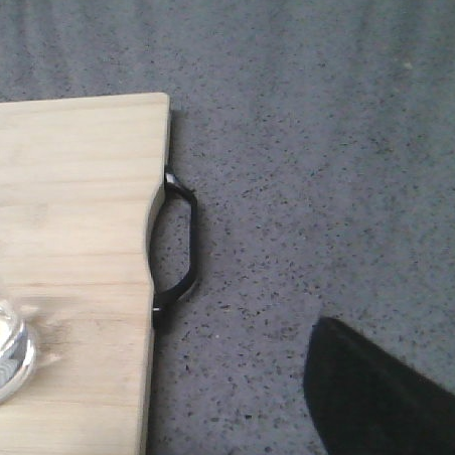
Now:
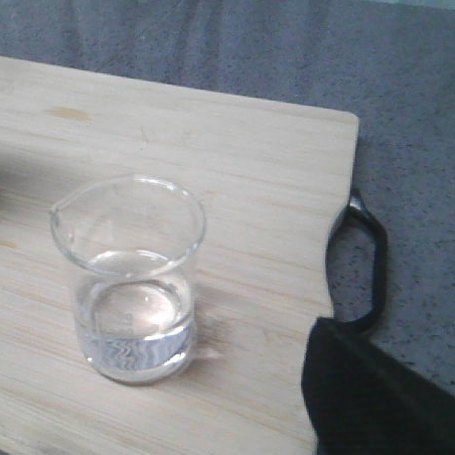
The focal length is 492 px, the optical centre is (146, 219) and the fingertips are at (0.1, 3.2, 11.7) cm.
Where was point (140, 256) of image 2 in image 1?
out of view
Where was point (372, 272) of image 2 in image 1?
[189, 237]
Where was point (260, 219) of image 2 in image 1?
[89, 219]
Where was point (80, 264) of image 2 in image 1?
out of view
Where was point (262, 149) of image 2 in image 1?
[86, 149]
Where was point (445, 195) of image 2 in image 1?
[249, 147]
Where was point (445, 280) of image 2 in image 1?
[250, 225]
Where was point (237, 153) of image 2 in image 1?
[64, 159]
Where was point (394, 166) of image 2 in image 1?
[206, 131]
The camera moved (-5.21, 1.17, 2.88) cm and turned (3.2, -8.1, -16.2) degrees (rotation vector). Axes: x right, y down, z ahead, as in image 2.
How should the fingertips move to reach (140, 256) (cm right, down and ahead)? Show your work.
In image 1: out of view, so can't triangulate
Depth by eye ≈ 18.0 cm
Right of the camera = (x - centre x) × depth / focal length = (140 - 146) × 18.0 / 492 = -0.2 cm
Down from the camera = (y - centre y) × depth / focal length = (256 - 219) × 18.0 / 492 = 1.4 cm
Offset = (right, down, depth) - fingertips = (-0.2, 1.4, 18.0) - (0.1, 3.2, 11.7) = (-0.3, -1.8, 6.3) cm
Between the fingers? no
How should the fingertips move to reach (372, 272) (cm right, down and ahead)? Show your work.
In image 1: (189, 237)
Lens distortion: small
Corrected for the turn = (189, 237) rotated by (-3.2, 8.1, 16.2) degrees = (249, 287)
Parallax in x = 249 - 372 = -123 px
Pixels from centre = 249 - 146 = 103 px
Depth = (focal length × move right - pixels from centre × move ahead) / parallax = (492 × (-5.21) - 103 × 2.88) / (-123) = (-2563.32 - 296.64) / (-123) = -2859.96 / (-123) = 23.3 cm
Right of the camera = (x - centre x) × depth / focal length = (372 - 146) × 23.3 / 492 = 10.7 cm
Down from the camera = (y - centre y) × depth / focal length = (272 - 219) × 23.3 / 492 = 2.5 cm
Offset = (right, down, depth) - fingertips = (10.7, 2.5, 23.3) - (0.1, 3.2, 11.7) = (10.6, -0.7, 11.6) cm
Between the fingers? no
